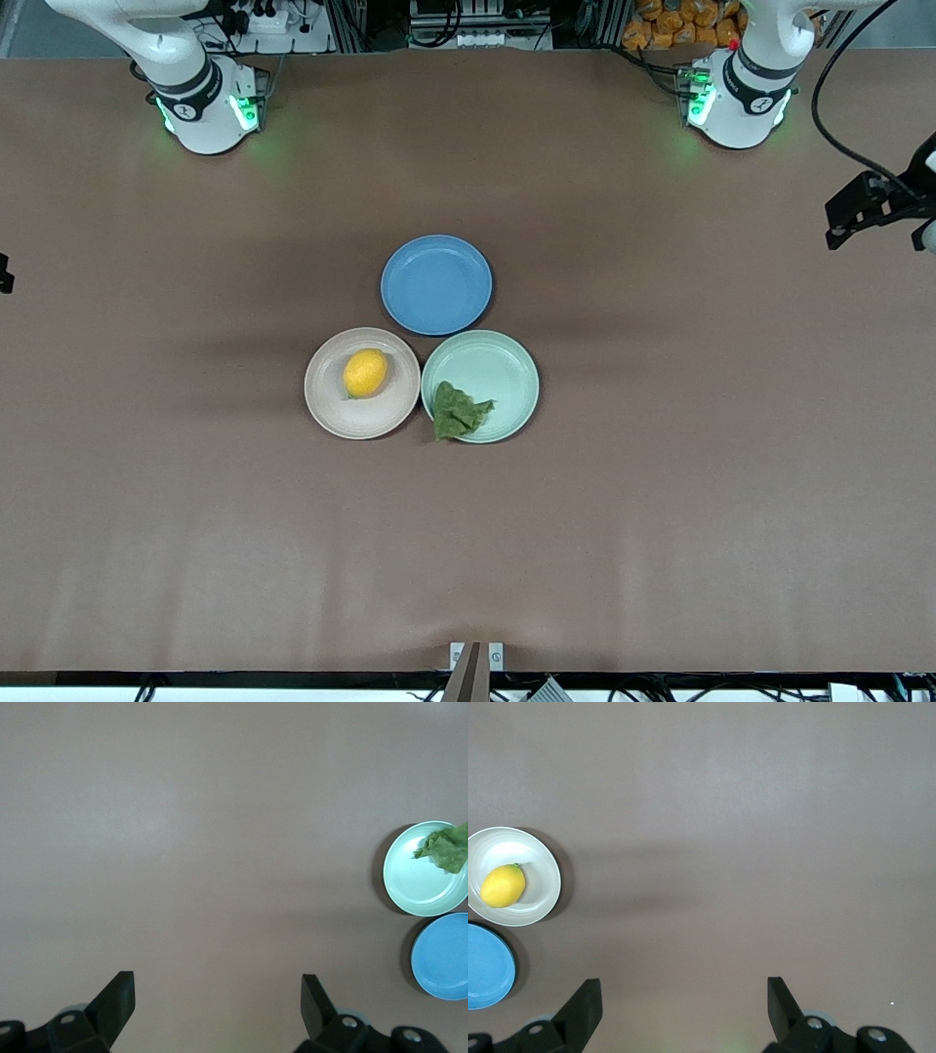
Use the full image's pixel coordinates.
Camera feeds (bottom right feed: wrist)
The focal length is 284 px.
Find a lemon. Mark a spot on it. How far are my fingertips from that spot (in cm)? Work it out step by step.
Where the fingertips would meet: pixel (685, 982), depth ≈ 16.4 cm
Lemon: pixel (503, 885), depth ≈ 51.6 cm
Forward = object depth − fingertip depth = 51.6 − 16.4 = 35.2 cm
Right of the fingertips ≈ -35.8 cm
Down from the fingertips ≈ -4.8 cm
Distance = √(forward² + right² + down²) = √(35.2² + (-35.8)² + (-4.8)²) = 50.4 cm
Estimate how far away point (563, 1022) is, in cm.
11.3
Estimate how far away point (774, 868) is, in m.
0.581
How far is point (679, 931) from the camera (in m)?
0.606
